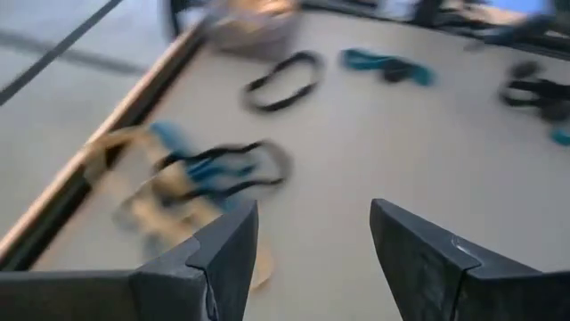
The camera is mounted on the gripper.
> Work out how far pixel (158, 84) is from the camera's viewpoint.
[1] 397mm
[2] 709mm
1
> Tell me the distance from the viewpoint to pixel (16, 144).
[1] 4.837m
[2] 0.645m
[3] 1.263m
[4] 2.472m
3
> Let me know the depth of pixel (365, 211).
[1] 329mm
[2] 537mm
1
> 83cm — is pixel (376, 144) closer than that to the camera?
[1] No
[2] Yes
2
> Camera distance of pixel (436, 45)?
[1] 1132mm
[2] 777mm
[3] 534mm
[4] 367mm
3
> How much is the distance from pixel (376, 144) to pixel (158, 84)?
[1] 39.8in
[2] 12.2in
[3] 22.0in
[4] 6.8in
2
